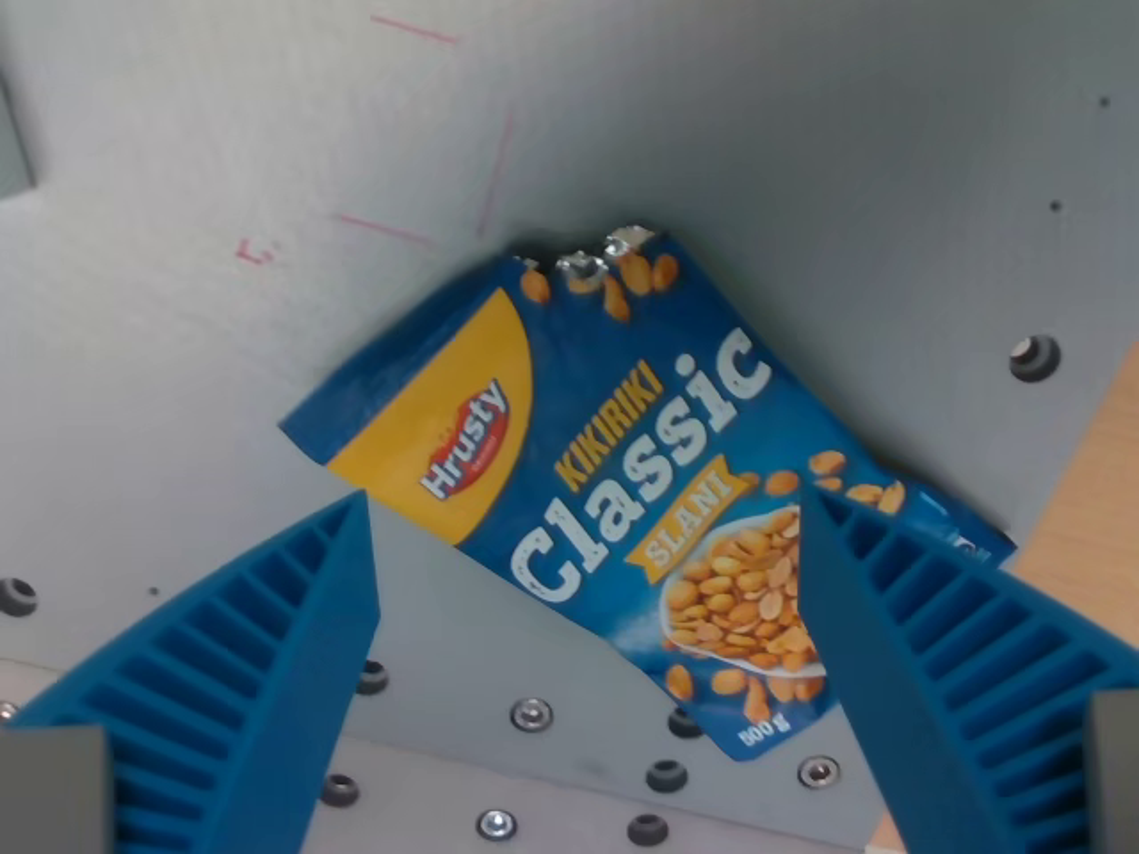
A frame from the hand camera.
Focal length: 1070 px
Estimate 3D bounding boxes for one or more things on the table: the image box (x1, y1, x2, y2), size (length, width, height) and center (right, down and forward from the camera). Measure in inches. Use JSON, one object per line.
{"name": "blue peanut bag", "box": [281, 228, 1013, 760], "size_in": [8.7, 5.1, 1.8], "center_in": [1.3, 0.8, 15.1]}

